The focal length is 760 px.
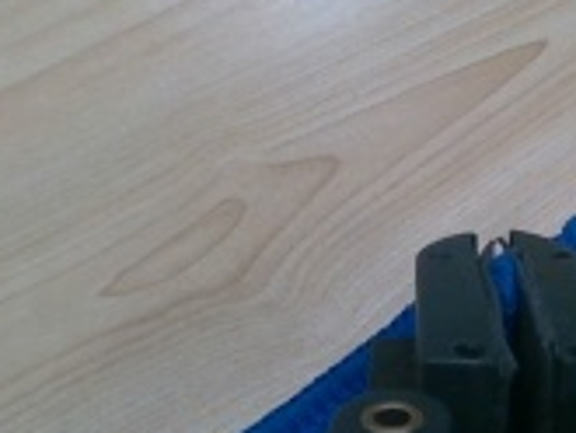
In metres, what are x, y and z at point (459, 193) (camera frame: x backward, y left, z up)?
(-0.180, -0.042, 0.006)

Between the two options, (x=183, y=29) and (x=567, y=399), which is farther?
(x=183, y=29)

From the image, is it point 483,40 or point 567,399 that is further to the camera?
point 483,40

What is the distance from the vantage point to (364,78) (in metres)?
0.200

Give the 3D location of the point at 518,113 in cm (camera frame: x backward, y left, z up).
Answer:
(-19.3, -6.0, 2.7)

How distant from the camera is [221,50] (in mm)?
207

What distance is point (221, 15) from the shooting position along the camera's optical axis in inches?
8.40

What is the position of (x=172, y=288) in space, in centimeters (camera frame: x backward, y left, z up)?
(-16.9, 2.4, -1.6)

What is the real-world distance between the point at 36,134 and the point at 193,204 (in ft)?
0.139

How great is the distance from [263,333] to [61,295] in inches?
1.71

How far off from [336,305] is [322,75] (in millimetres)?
67

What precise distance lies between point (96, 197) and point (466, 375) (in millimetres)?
123

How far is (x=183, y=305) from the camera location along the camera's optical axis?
16.7 centimetres

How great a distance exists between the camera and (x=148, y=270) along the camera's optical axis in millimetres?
171

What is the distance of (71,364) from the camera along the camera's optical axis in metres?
0.160

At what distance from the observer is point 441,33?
209 millimetres

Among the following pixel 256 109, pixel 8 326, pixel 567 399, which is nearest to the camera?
pixel 567 399

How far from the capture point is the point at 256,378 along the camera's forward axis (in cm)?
15.7

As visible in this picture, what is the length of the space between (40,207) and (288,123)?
0.060 meters

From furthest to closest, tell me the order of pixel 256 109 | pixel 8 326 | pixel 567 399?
pixel 256 109
pixel 8 326
pixel 567 399

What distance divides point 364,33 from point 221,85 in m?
0.042

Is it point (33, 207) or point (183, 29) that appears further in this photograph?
point (183, 29)

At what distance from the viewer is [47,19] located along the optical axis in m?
0.213
